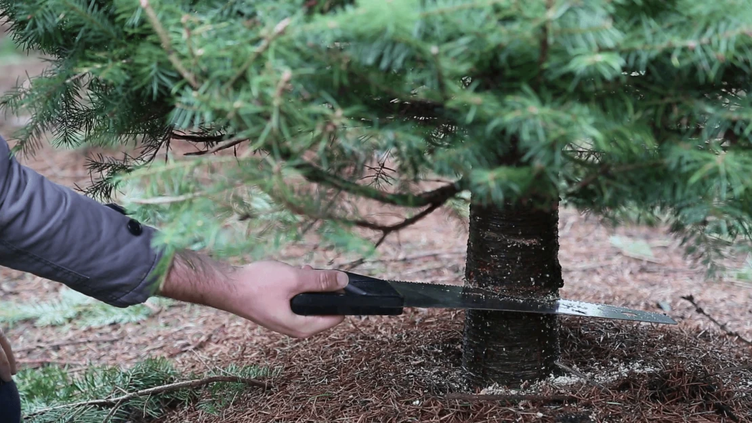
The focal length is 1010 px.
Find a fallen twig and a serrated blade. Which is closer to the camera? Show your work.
Fallen twig: pixel (156, 390), depth ≈ 126.3 cm
Serrated blade: pixel (513, 304), depth ≈ 110.2 cm
Depths: 110.2 < 126.3
Closer: serrated blade
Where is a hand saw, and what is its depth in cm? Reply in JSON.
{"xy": [444, 299], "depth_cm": 106.7}
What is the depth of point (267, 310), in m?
0.973
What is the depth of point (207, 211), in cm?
80.3
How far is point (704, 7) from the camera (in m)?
0.772
